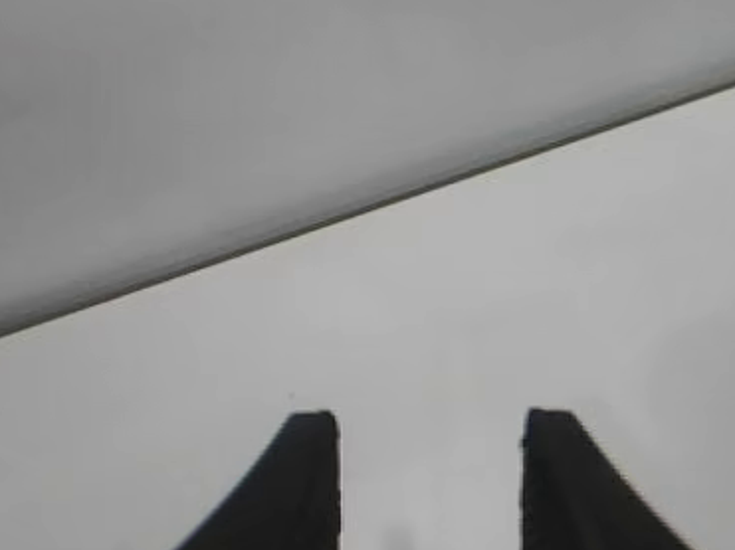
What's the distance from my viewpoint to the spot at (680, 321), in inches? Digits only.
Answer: 11.3
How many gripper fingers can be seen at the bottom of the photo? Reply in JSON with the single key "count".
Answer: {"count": 2}
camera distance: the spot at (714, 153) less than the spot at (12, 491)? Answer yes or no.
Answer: No
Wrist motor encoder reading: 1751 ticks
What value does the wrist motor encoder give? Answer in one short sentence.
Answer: The wrist motor encoder reads 1751 ticks.
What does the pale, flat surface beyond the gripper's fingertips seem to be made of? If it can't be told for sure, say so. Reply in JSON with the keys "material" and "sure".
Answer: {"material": "perhaps painted board or smooth laminate", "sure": false}
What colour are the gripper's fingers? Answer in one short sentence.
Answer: The gripper's fingers are black.
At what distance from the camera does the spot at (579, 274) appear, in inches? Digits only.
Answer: 11.6
